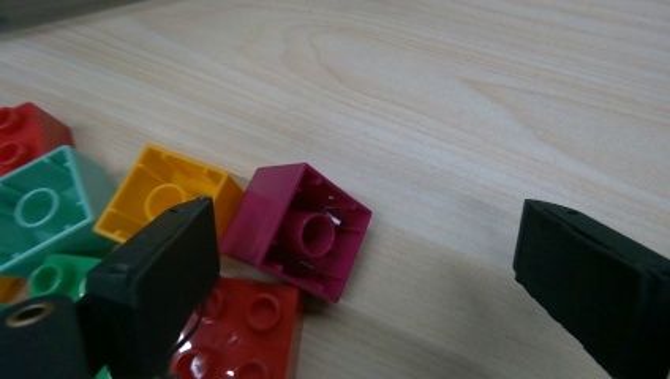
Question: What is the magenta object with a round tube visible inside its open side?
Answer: A plastic toy building block.

Question: For this image, determine the depth of the dark pink block at (297, 229).
Answer: roughly 9.9 cm

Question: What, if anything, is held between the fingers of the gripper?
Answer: Nothing is held between them.

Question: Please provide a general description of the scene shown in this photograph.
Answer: Several plastic toy building blocks in red, teal, green, yellow-orange and magenta are clustered on the left side of a pale surface with a wood-grain pattern. Two dark gripper fingers extend into view from the left and right edges. The right side of the surface is largely clear.

Question: Could you estimate how far the yellow block at (166, 193) is from the camera?
Answer: roughly 11.0 cm

